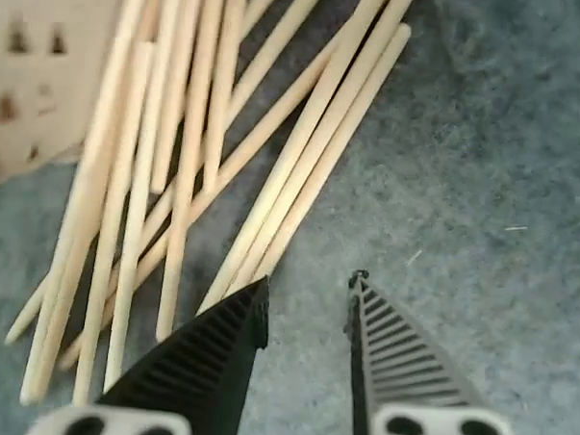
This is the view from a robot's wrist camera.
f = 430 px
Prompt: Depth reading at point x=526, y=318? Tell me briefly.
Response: It's roughly 157 millimetres from the lens.

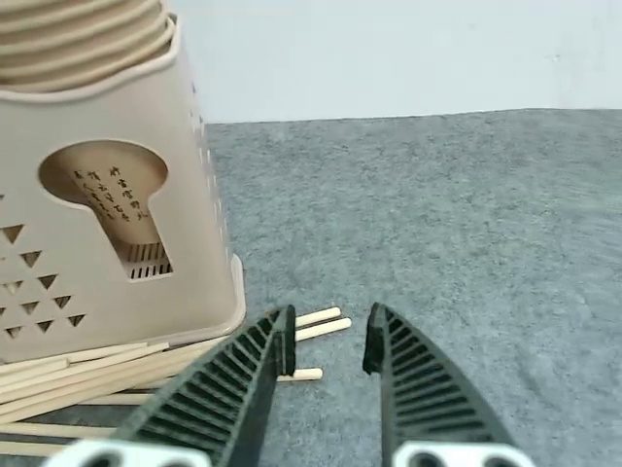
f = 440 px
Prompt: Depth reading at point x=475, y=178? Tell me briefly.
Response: It's roughly 366 millimetres from the lens.

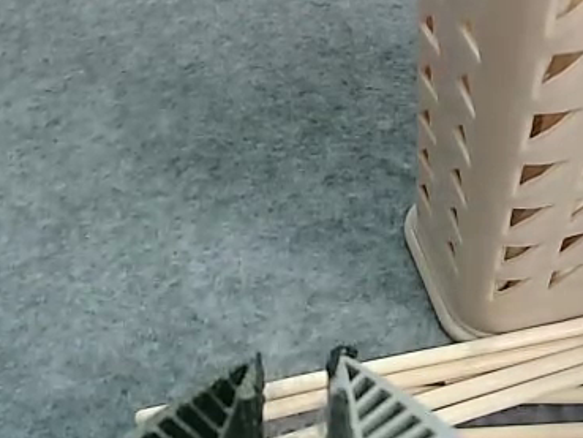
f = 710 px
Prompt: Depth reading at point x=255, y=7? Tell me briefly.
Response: It's roughly 385 millimetres from the lens.

